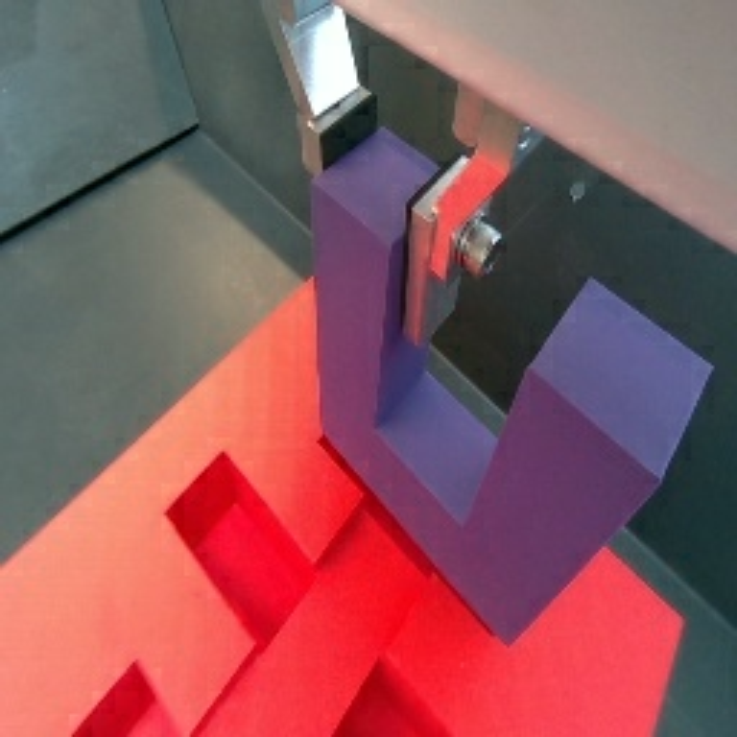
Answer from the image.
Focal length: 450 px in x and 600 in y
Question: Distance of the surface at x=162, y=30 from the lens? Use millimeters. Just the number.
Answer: 403

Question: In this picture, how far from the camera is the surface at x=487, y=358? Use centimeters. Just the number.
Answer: 30.3

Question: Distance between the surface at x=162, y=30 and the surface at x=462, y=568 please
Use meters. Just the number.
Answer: 0.429

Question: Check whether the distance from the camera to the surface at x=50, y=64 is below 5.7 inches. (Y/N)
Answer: N

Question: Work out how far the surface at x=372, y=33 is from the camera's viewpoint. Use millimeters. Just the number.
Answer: 273

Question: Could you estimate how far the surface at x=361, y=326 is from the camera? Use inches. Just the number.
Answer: 5.7

